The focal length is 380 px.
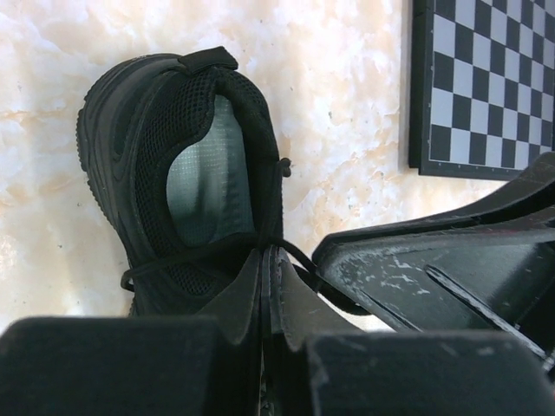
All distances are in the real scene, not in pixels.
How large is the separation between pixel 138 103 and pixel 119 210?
5.0 centimetres

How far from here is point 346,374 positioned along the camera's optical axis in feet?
0.10

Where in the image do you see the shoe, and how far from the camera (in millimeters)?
(129, 147), 159 millimeters

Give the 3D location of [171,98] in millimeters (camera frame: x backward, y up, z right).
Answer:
(-147, 43, -42)

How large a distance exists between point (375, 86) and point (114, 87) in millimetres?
248

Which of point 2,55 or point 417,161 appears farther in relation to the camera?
point 417,161

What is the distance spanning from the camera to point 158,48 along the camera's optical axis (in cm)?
23.9

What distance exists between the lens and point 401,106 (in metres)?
0.38

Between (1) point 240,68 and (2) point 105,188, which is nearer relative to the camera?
(2) point 105,188

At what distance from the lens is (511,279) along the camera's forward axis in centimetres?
13.4

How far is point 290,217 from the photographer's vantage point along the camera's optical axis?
305 millimetres

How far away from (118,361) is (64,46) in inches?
9.16

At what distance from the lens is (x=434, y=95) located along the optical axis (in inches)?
14.73

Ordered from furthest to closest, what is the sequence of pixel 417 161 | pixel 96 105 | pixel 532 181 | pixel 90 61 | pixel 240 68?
pixel 417 161 > pixel 240 68 > pixel 90 61 > pixel 96 105 > pixel 532 181

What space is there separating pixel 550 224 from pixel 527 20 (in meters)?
0.49

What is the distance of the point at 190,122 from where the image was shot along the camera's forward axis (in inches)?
5.71

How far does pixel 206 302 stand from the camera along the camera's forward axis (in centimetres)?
15.8

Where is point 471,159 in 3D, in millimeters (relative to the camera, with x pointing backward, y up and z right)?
(-418, 54, 214)
